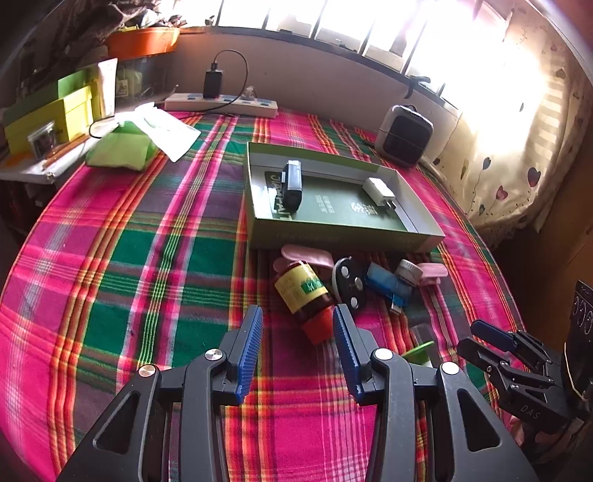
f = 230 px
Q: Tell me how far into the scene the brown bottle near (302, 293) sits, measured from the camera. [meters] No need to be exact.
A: 0.15 m.
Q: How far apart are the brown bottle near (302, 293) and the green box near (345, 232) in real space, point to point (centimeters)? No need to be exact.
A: 8 cm.
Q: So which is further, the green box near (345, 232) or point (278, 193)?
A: Point (278, 193).
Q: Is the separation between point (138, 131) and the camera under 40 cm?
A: Yes.
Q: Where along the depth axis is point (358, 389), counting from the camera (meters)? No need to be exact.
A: 0.06 m.
